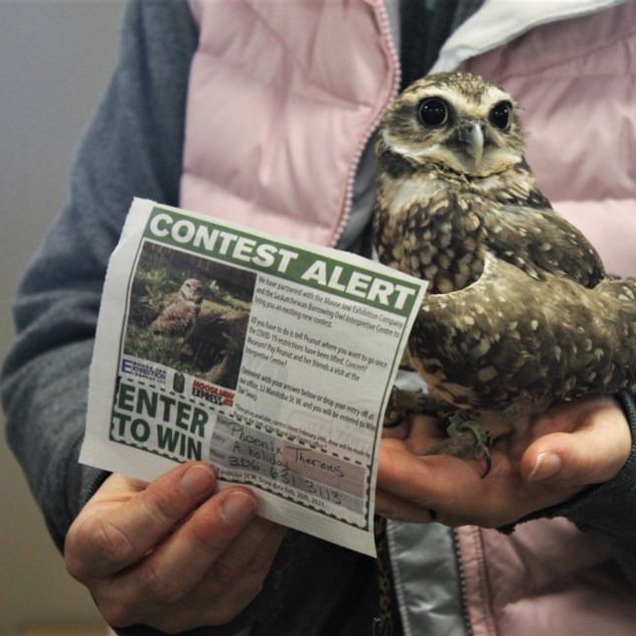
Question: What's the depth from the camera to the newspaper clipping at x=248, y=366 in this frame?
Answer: 501 mm.

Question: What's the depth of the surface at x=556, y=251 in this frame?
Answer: 550 mm.

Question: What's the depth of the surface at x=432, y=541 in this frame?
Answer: 677 mm.

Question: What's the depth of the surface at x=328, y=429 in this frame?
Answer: 491 mm.

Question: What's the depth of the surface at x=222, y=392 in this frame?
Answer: 511 mm.

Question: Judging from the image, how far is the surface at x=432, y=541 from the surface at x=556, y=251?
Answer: 222 mm.

